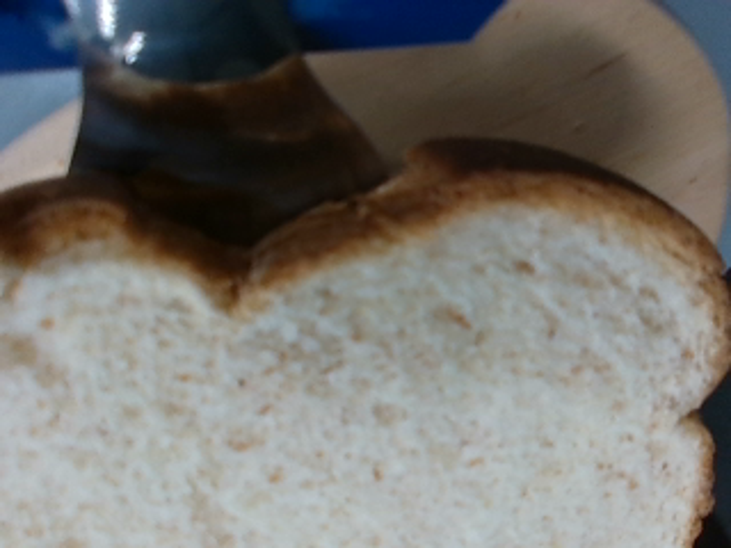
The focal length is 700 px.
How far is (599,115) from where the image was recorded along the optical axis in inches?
5.61

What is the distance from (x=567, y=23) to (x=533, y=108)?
0.017m

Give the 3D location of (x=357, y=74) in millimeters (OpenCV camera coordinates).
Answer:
(-4, -37, 132)

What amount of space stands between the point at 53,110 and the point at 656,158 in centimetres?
12.4

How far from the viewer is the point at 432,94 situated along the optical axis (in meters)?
0.136

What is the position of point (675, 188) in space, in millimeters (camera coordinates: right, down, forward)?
(65, -18, 154)

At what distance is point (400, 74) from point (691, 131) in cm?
6.3

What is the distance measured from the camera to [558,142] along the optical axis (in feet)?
0.474

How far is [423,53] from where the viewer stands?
5.19 inches

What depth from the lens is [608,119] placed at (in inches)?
5.64

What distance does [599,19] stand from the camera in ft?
0.437

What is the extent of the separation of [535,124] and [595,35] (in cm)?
2.0

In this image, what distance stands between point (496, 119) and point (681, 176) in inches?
1.76

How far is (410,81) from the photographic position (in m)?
0.134

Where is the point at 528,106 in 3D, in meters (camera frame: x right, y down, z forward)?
(0.030, -0.033, 0.140)

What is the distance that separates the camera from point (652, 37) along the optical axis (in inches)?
5.37

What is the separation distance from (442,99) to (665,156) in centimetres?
5.1

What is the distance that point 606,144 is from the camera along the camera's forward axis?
146 mm
